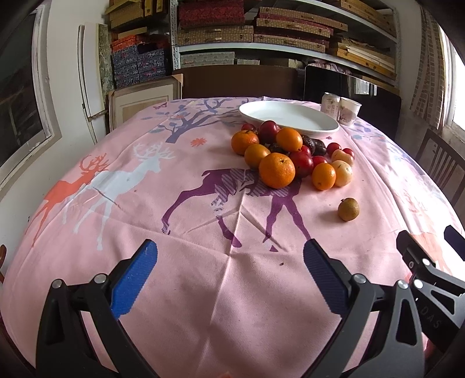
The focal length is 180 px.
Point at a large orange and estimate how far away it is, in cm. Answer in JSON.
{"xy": [276, 169], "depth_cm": 20.9}
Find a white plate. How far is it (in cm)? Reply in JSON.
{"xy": [312, 122], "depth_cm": 43.6}
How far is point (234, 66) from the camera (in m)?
1.024
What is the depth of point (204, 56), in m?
1.019
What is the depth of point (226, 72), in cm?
105.4
